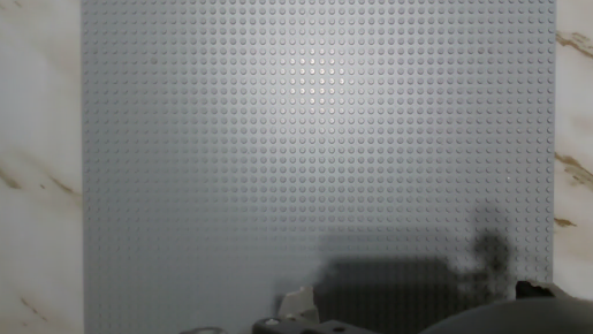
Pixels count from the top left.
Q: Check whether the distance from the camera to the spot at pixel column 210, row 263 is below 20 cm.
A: No.
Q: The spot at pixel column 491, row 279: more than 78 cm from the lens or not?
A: No.
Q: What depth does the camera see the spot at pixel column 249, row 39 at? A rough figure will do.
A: ~43 cm.
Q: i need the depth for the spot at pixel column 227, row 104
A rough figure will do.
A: ~43 cm.
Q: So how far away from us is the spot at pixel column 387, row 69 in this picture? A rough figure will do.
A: ~42 cm.
